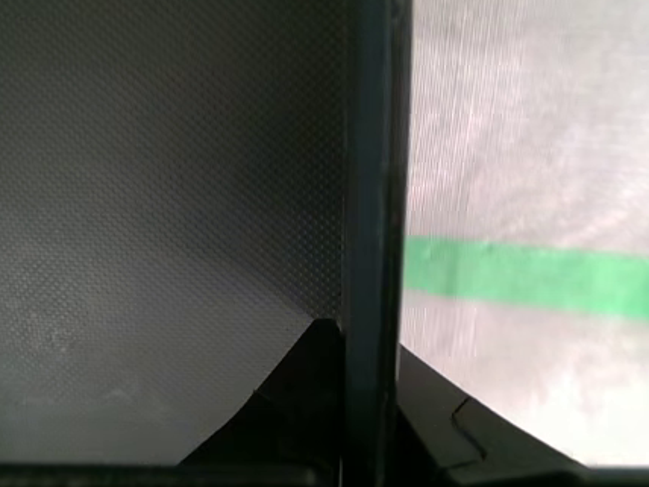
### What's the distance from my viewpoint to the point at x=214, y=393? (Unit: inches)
6.1 inches

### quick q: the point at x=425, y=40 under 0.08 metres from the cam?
nope

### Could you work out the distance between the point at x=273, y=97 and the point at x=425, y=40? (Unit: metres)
0.061 metres

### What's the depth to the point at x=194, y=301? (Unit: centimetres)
14.9 centimetres

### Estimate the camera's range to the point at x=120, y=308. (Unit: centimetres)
15.3 centimetres

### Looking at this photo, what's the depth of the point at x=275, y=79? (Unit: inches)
5.1 inches

